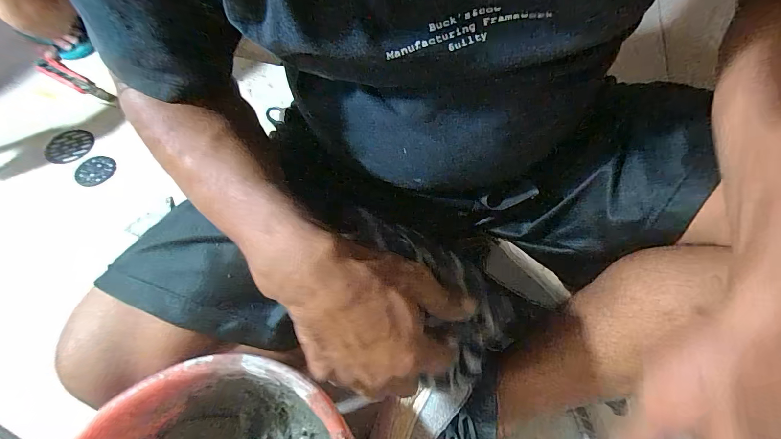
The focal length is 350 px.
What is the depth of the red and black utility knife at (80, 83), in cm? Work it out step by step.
Edges: (37, 60), (115, 100)
Actual size parallel to the image plane ≈ 17.6 cm
Size in pixels = √((115 − 37)² + (100 − 60)²) = 88 px
Depth = focal length × actual size / size in pixels = 350 × 17.6 / 88 = 70.0 cm
